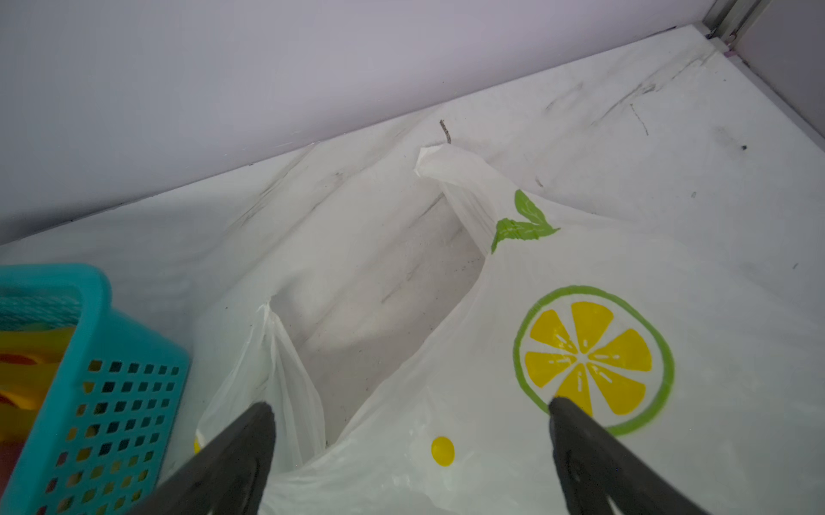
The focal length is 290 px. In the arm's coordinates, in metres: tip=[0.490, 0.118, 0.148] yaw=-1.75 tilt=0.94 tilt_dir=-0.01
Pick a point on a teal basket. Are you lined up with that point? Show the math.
Teal basket: at (87, 467)
Where the gripper would land if lowered vertically: (442, 406)
Offset right in the picture ≈ -0.189 m
Offset up in the picture ≈ -0.027 m
Picture right, in the arm's axes = (cos(yaw), sin(yaw)) = (cos(-1.75), sin(-1.75)) = (-0.178, -0.984)
Picture up, in the arm's axes = (-sin(yaw), cos(yaw)) = (0.984, -0.178)
Move = offset right × picture right + offset up × picture up = -0.189 × (-0.178, -0.984) + (-0.027) × (0.984, -0.178) = (0.007, 0.191) m
New position = tip + move = (0.490, 0.118) + (0.007, 0.191) = (0.497, 0.309) m
Length of the move = √(0.007² + 0.191²) = 0.191 m
Lined up (within 0.02 m)? 0.191 ≥ 0.02, so no
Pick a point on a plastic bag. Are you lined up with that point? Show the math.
Plastic bag: at (267, 376)
Where the gripper would land if lowered vertically: (442, 406)
Offset right in the picture ≈ -0.132 m
Offset up in the picture ≈ 0.020 m
Picture right, in the arm's axes = (cos(yaw), sin(yaw)) = (cos(-1.75), sin(-1.75)) = (-0.178, -0.984)
Picture up, in the arm's axes = (-sin(yaw), cos(yaw)) = (0.984, -0.178)
Move = offset right × picture right + offset up × picture up = -0.132 × (-0.178, -0.984) + 0.020 × (0.984, -0.178) = (0.043, 0.126) m
New position = tip + move = (0.490, 0.118) + (0.043, 0.126) = (0.533, 0.244) m
Length of the move = √(0.043² + 0.126²) = 0.133 m
Lined up (within 0.02 m)? 0.133 ≥ 0.02, so no
